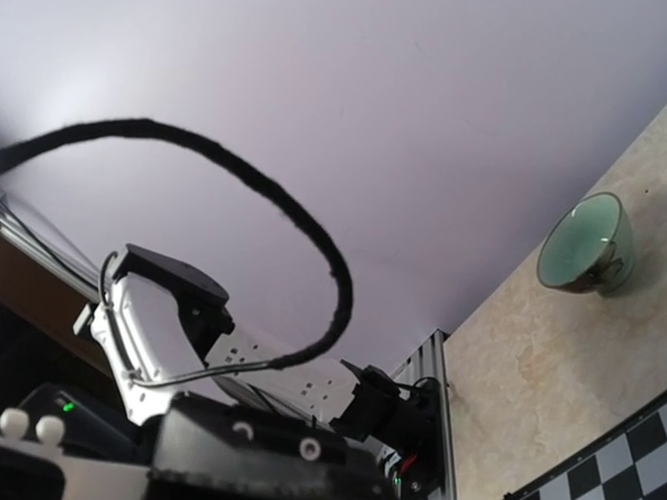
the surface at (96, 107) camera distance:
0.821 m.
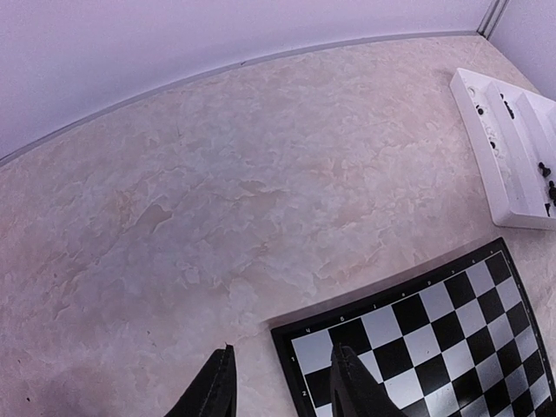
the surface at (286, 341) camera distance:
0.245 m.
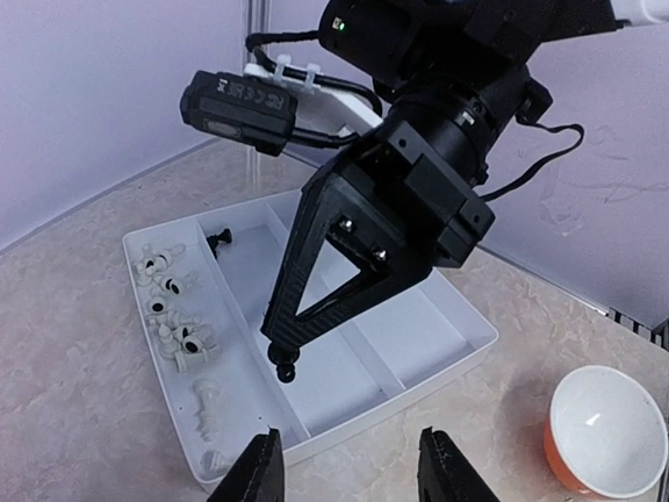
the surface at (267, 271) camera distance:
0.409 m.
